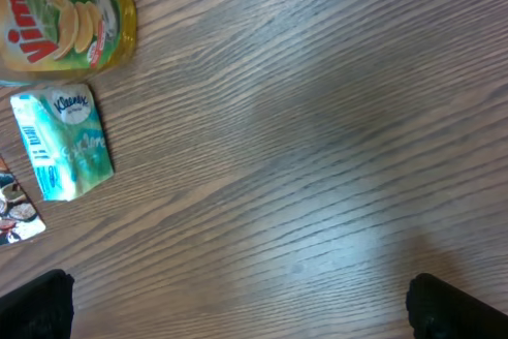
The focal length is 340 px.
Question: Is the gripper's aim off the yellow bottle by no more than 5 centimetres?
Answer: no

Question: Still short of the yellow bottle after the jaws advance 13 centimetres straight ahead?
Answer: no

